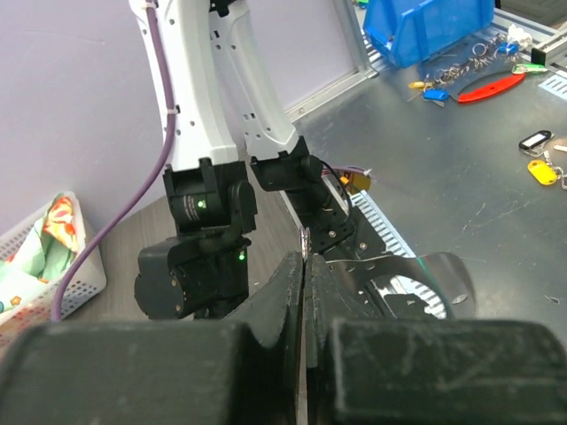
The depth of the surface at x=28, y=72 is 27.2 in.
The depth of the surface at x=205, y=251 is 14.2 in.
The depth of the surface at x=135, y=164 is 33.5 in.
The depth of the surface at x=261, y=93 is 18.8 in.
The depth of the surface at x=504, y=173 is 21.0 in.
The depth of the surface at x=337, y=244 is 23.0 in.
